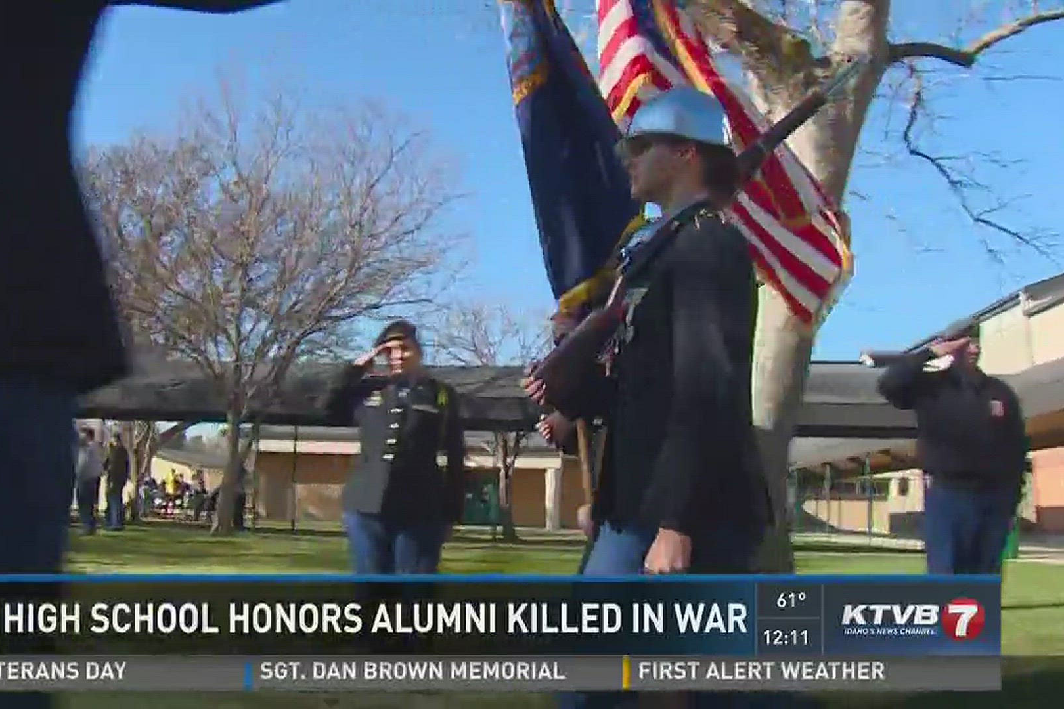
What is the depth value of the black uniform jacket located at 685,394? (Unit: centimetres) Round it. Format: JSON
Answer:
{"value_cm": 370}
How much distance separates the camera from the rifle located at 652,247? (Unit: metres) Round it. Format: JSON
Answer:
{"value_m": 3.81}
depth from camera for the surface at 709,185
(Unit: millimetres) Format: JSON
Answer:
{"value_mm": 3884}
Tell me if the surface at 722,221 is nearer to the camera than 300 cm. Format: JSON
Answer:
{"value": false}
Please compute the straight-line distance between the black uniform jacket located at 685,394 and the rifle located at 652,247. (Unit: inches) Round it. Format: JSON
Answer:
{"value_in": 13}
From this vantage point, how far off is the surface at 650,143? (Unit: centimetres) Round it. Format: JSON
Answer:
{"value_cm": 393}
